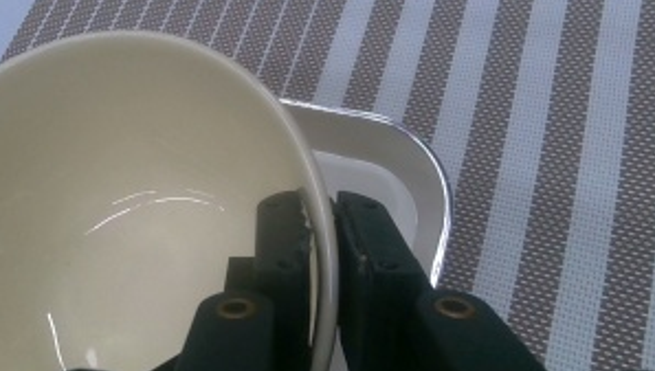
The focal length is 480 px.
how much behind the point at 462,323 is the white square tray at 405,170
Tell me briefly.
Answer: Just about 92 mm.
The point at 522,196 is how far from the camera? Tell me briefly.
Answer: 160 mm.
Let me know the depth of the cream bowl at 60,253. Tell me briefly.
Answer: 142 mm.
please estimate depth for the point at 225,352
Tell me briefly.
Answer: Depth: 59 mm.
please estimate depth for the point at 537,246
Tell me briefly.
Answer: 153 mm, roughly.
From where this photo was taken, how far away is the point at 412,165? Tell me briefly.
Answer: Depth: 157 mm.
Depth reading at the point at 152,293? Tell me briefly.
Answer: The depth is 146 mm.
